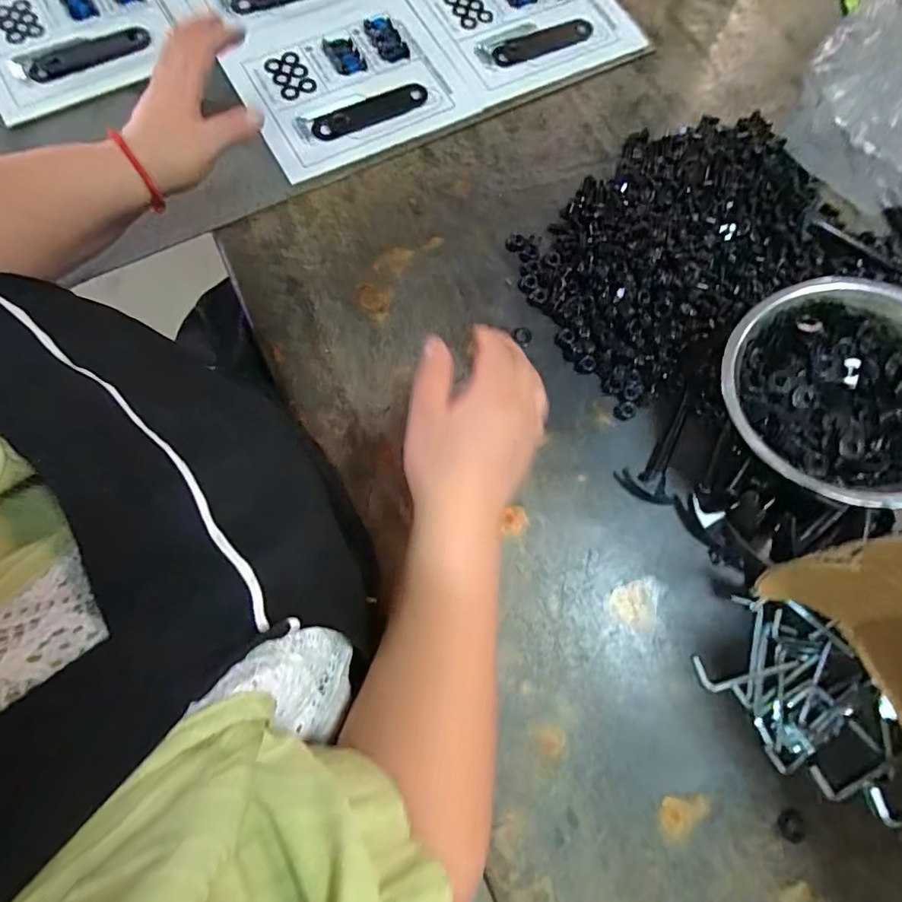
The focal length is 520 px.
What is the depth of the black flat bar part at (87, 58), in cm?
53.9
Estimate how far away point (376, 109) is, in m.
0.543
